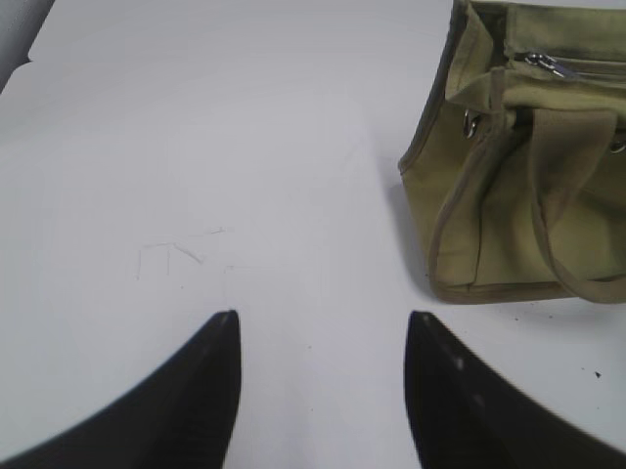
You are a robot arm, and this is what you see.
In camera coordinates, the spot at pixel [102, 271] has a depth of 16.6 inches.
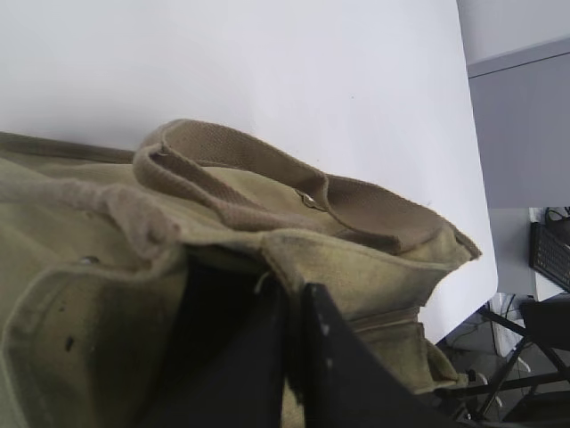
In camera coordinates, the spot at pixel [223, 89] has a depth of 14.2 inches.
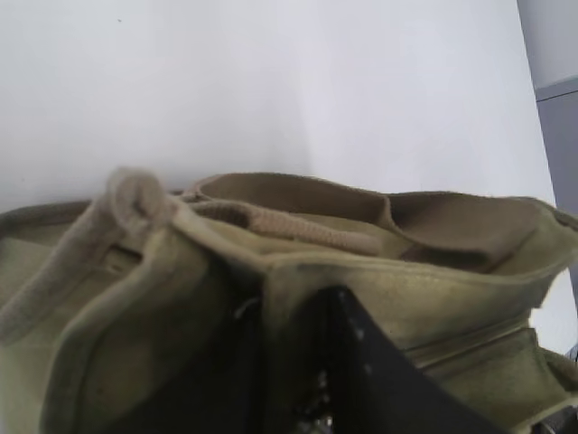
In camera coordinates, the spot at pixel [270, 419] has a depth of 4.0 inches.
